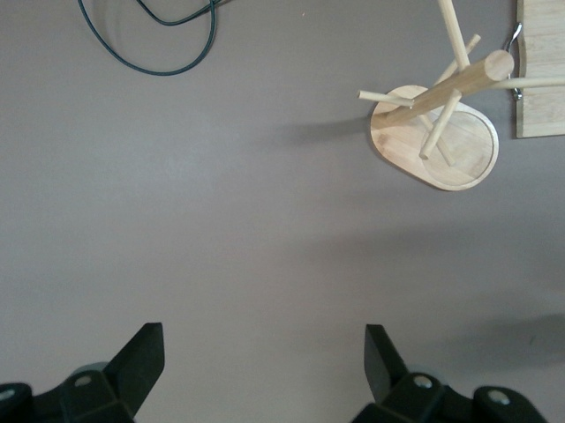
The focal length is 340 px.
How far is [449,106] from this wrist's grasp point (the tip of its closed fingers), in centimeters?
28.2

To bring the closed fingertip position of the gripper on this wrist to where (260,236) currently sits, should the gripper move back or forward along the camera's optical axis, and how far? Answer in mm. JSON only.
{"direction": "forward", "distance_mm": 425}

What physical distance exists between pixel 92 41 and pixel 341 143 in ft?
1.44

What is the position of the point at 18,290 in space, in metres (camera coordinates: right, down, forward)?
(-0.476, 0.134, 0.604)

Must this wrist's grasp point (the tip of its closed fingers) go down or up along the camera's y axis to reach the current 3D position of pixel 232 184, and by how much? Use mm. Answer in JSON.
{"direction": "up", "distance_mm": 114}

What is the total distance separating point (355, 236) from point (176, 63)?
16.28 inches

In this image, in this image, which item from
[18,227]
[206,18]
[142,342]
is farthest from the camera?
[18,227]

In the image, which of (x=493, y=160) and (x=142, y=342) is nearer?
(x=142, y=342)

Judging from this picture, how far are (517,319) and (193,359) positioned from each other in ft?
1.92

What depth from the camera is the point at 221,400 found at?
628 millimetres

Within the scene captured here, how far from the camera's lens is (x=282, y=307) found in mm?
605

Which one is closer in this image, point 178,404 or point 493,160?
point 493,160

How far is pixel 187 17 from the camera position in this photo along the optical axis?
54.4cm

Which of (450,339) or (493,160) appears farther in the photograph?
(450,339)

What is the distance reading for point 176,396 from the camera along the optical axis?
2.059 ft

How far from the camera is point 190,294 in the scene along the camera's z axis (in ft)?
1.98

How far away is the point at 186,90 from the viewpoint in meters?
0.56

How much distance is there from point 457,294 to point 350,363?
0.23 m

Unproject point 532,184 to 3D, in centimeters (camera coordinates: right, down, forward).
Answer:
(42.0, -5.2, 57.5)

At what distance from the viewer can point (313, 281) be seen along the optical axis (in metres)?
0.60

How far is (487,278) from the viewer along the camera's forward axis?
1.952 feet

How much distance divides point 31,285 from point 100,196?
0.21 metres

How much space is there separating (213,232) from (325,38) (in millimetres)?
370

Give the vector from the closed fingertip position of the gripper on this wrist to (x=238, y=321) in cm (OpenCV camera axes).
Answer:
(-7.2, 12.7, 44.4)

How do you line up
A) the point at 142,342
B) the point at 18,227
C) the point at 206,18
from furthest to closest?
1. the point at 18,227
2. the point at 206,18
3. the point at 142,342

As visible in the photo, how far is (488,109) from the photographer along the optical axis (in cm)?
56.1

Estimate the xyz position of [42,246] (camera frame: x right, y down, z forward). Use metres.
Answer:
(-0.425, 0.055, 0.594)
